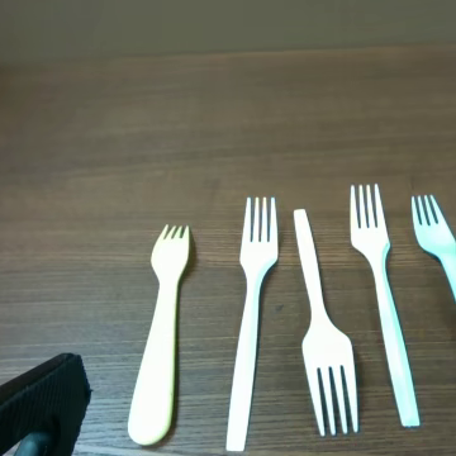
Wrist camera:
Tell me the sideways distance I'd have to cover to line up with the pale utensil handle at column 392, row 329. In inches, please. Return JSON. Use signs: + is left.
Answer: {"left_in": -2.6}
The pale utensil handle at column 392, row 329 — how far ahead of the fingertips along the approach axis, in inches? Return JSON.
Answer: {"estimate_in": 4.9}
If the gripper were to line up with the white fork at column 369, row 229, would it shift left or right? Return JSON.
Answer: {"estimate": "right"}
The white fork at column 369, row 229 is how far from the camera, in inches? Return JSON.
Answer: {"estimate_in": 12.0}
